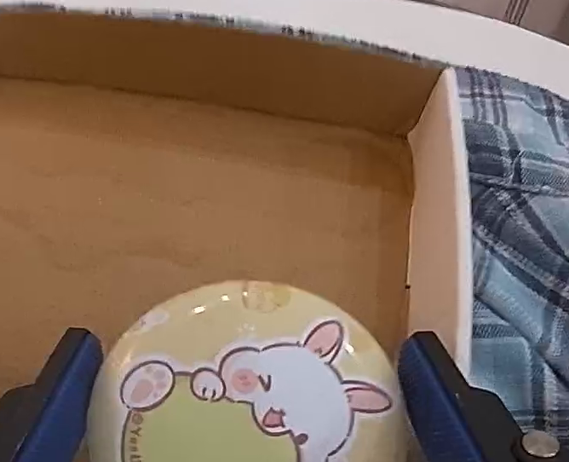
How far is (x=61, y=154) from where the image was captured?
0.196 meters

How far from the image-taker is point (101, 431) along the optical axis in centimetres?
10.0

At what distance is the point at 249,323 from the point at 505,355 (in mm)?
102

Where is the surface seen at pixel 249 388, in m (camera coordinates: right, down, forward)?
(-0.007, 0.033, 0.106)

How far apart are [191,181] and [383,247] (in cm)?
7.5

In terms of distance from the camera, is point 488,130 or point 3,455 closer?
point 3,455

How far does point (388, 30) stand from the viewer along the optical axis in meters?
0.265

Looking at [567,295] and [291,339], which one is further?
[567,295]

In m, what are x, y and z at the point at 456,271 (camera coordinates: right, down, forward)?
(0.046, 0.011, 0.135)

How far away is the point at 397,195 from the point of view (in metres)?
0.195

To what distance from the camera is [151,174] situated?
7.63 inches

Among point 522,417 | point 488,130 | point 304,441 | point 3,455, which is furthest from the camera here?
point 488,130

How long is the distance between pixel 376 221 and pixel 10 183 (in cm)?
14.2

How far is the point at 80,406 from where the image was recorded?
0.098 meters

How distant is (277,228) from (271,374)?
0.271ft

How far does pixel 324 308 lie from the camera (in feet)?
0.386

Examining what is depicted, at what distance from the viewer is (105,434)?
0.100 meters

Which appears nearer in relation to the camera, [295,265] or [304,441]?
[304,441]

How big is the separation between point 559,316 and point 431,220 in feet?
0.219

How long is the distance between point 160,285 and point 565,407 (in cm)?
14.5

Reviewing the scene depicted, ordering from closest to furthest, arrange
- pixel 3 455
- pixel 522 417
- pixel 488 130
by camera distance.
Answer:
pixel 3 455 < pixel 522 417 < pixel 488 130

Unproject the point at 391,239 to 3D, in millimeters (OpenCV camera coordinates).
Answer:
(38, 3, 186)

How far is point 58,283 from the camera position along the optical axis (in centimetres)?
16.8
